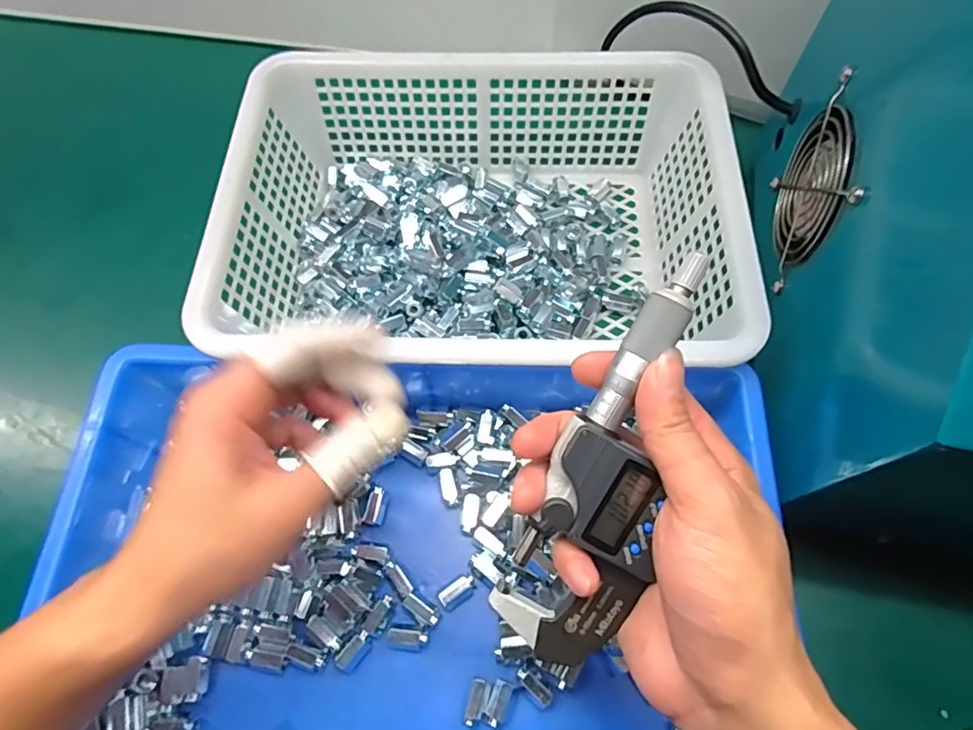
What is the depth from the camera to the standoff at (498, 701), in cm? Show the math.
Edge pixels: (505, 681), (491, 727)
Real size across the line of sight ≈ 2.5 cm
Apparent size = √((505 − 491)² + (727 − 681)²) = 48 px
Focal length ≈ 550 px
Distance = focal length × real size / apparent size = 550 × 2.5 / 48 = 28.6 cm
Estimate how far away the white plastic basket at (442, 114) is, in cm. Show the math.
Edge pixels: (181, 309), (771, 309)
Real size across the line of sight ≈ 40.1 cm
Apparent size = 771 − 181 = 590 px
Distance = focal length × real size / apparent size = 550 × 40.1 / 590 = 37.4 cm
